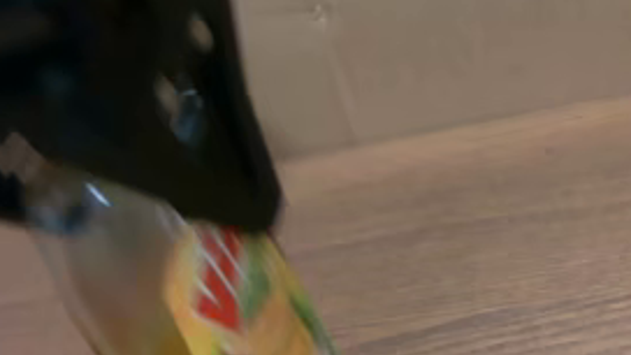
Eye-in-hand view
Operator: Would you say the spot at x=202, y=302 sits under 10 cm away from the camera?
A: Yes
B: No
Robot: B
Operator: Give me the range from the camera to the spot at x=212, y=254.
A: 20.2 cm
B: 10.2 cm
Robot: A
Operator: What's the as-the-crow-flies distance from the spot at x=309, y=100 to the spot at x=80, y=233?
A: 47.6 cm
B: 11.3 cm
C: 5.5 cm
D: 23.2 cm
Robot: A
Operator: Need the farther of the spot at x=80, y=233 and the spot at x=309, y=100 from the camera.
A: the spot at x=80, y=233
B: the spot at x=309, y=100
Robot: B
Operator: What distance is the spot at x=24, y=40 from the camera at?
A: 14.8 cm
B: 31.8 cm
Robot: A
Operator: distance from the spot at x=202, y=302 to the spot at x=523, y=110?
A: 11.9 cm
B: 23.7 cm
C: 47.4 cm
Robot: C
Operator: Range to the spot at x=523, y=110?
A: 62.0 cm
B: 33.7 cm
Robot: A
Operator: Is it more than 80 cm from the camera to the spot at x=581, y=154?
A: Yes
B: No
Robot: B
